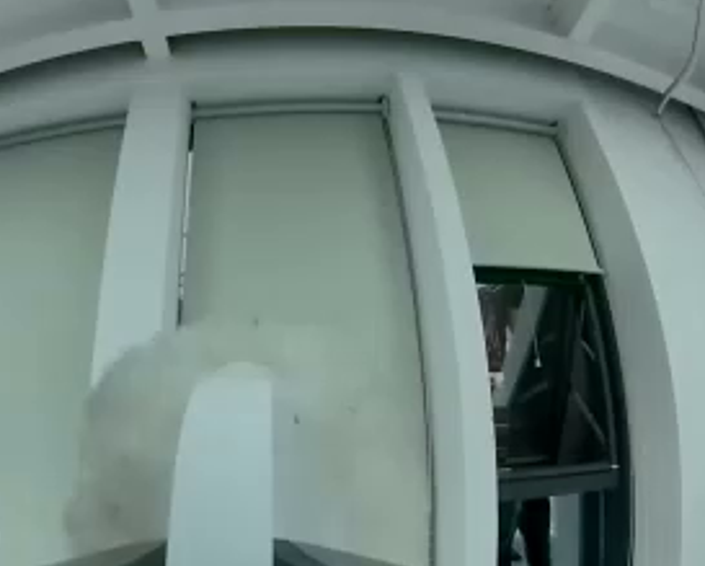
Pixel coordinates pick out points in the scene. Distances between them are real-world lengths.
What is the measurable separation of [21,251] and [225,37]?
122.3cm

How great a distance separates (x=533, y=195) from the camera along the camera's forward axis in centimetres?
170.3

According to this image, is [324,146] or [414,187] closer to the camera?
[414,187]

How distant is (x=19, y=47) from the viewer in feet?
3.771

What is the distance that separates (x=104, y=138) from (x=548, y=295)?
1997 millimetres

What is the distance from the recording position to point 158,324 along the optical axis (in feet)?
3.284

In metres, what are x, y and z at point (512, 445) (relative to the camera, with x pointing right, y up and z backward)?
(0.689, -0.637, -1.550)

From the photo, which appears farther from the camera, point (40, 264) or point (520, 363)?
point (520, 363)

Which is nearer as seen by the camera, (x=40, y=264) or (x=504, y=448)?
(x=40, y=264)

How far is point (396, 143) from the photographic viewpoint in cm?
157.7

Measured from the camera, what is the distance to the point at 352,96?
1.670 m

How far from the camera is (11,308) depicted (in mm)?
1051

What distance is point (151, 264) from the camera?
107.1 centimetres

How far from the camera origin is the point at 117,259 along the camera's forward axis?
3.472 ft

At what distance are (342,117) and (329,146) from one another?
179 millimetres

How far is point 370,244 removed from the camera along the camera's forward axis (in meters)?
1.425

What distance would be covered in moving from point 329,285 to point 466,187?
73.1 centimetres

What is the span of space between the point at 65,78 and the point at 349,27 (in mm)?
1190

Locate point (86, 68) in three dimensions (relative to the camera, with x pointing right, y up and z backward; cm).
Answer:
(-105.3, 98.6, -136.4)

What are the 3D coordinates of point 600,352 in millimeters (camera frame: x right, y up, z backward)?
(1036, -246, -1573)

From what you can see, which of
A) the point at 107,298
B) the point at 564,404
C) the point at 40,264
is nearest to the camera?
the point at 107,298

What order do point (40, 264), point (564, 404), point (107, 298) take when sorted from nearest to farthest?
point (107, 298)
point (40, 264)
point (564, 404)

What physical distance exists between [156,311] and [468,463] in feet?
3.158
